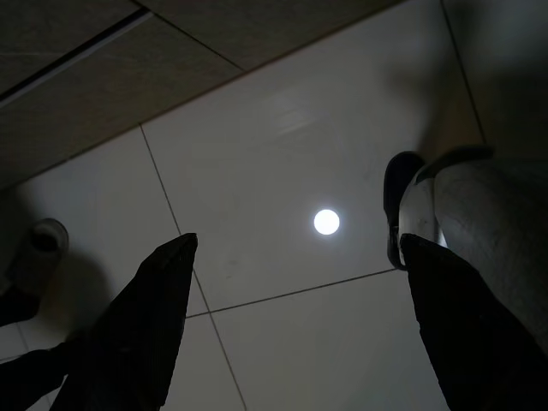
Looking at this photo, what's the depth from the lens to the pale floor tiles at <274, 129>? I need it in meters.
0.588 m
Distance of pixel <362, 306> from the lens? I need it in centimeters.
60.3 cm
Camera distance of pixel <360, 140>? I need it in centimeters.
55.6 cm
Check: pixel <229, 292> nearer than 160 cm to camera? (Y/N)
Y
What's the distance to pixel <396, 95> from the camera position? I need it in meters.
0.529 m
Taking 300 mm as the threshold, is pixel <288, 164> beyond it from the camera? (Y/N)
Y
